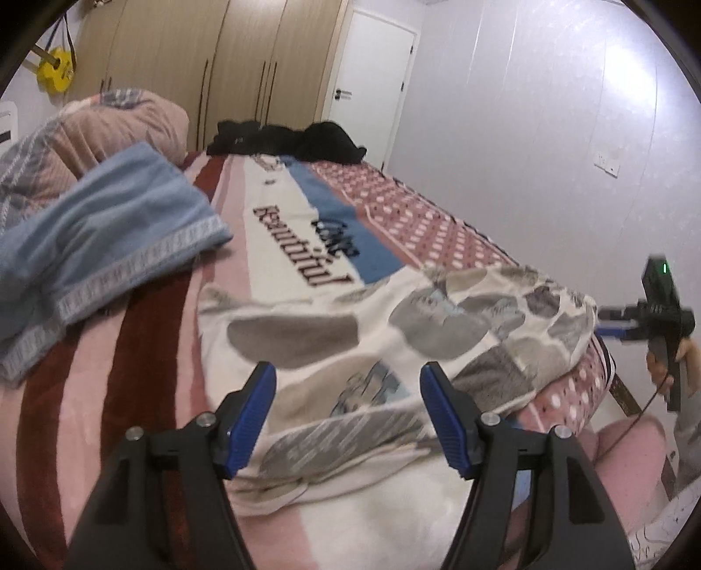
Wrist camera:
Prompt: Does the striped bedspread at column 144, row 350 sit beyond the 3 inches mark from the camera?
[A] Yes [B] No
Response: A

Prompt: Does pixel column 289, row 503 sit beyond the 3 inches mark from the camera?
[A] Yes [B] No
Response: A

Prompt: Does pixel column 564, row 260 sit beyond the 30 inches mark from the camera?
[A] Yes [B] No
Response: A

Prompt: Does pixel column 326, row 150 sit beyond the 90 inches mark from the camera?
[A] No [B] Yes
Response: A

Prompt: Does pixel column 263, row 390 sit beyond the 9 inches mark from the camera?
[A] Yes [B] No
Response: B

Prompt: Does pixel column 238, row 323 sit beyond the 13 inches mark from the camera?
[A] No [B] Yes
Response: A

